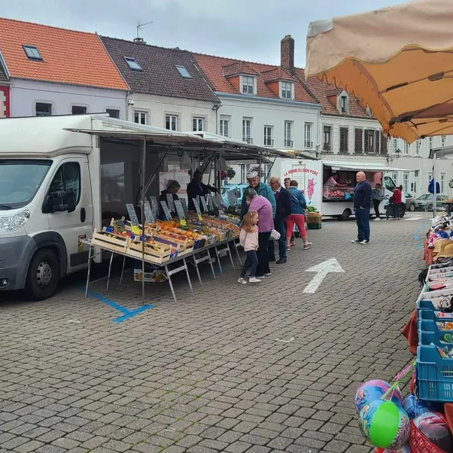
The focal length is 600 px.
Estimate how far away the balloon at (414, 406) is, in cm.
325.2
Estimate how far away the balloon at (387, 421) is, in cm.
311.9
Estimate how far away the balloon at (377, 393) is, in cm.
342.4
